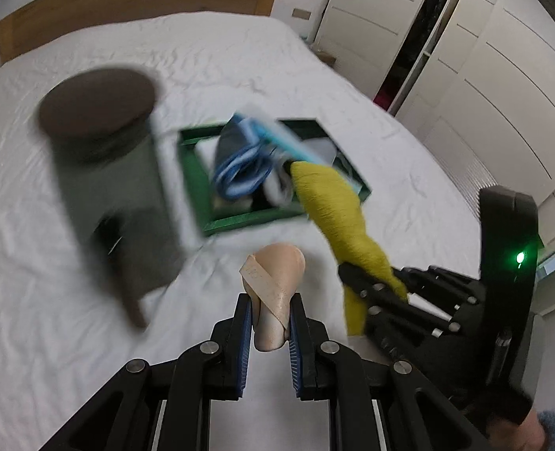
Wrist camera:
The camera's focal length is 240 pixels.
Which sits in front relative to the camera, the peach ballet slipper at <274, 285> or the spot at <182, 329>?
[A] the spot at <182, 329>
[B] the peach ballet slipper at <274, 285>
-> [B] the peach ballet slipper at <274, 285>
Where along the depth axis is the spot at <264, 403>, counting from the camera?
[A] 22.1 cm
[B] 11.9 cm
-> [A] 22.1 cm
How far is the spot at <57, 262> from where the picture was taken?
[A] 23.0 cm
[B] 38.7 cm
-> [A] 23.0 cm
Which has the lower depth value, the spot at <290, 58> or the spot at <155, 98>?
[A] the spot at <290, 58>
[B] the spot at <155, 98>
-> [B] the spot at <155, 98>
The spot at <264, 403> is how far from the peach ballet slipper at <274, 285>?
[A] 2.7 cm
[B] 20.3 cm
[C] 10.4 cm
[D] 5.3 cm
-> [B] 20.3 cm
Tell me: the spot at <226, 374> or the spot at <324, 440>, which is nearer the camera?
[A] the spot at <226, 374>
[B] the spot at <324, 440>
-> [A] the spot at <226, 374>
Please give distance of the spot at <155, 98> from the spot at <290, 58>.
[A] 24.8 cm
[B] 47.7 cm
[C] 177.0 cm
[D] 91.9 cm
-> [D] 91.9 cm
